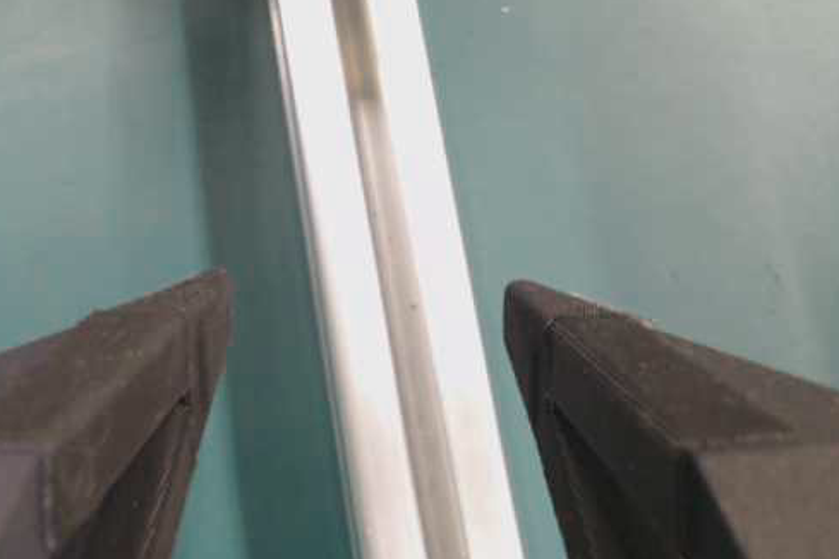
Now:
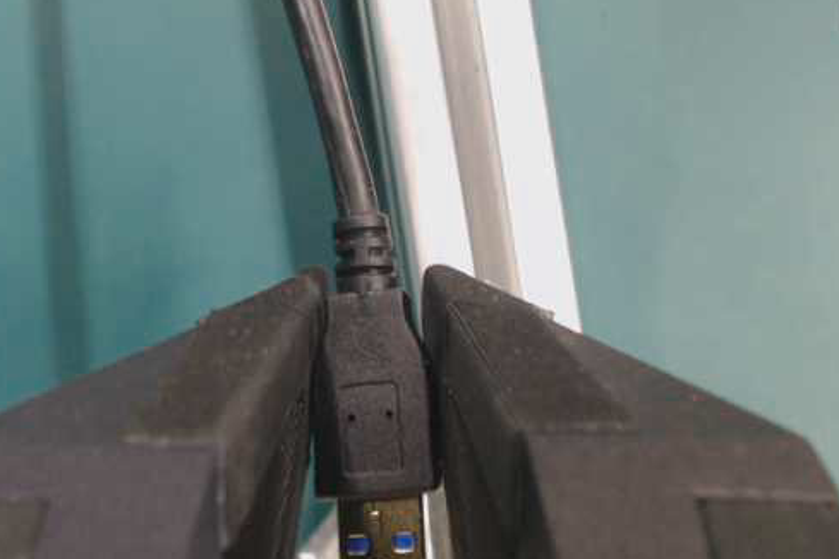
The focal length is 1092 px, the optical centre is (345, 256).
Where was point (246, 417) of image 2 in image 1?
on the gripper
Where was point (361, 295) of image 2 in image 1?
moved
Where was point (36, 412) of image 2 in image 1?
on the gripper
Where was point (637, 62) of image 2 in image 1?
out of view
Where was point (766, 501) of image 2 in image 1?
on the gripper
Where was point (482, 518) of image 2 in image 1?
on the gripper
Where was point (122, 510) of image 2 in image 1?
on the gripper
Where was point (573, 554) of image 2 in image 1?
on the gripper
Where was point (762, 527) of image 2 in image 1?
on the gripper
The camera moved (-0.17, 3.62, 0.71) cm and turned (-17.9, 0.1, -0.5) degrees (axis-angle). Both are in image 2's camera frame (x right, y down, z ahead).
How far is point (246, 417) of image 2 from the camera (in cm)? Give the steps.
Same point in image 1: it moves with the camera, so can't triangulate
Depth ≈ 8.8 cm
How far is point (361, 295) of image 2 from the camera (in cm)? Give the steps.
Same point in image 1: it moved, so can't triangulate
Depth ≈ 13.5 cm
